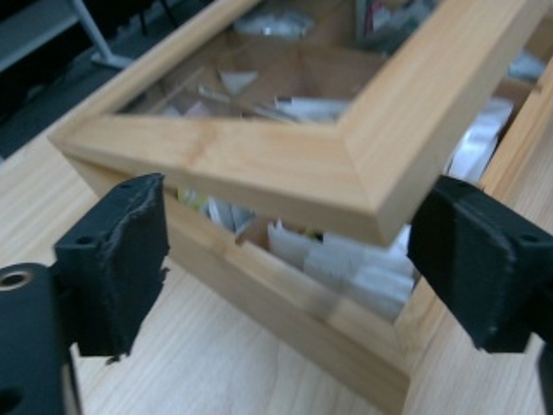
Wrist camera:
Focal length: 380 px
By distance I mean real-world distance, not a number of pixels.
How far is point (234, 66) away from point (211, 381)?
22.2 cm.

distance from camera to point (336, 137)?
8.5 cm.

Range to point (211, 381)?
19.6 cm.

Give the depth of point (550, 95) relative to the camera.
17.5 cm.

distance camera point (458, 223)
7.0 cm.

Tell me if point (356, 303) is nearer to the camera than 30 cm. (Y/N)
Y.

